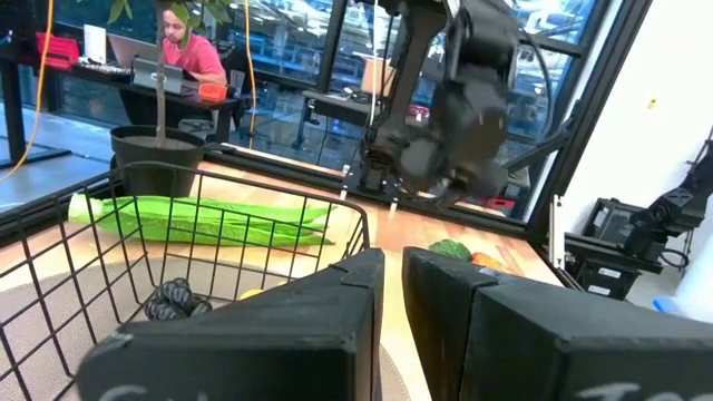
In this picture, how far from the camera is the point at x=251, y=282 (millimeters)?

Close to 427 mm.

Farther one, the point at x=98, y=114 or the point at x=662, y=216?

The point at x=98, y=114.

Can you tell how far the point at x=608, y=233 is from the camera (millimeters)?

About 3571 mm from the camera.

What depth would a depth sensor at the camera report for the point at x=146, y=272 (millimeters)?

About 394 mm.

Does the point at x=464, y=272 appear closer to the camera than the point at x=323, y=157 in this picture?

Yes

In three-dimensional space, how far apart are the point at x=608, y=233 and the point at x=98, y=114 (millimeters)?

roughly 5011 mm

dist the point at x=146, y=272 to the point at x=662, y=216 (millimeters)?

I'd say 977 mm.

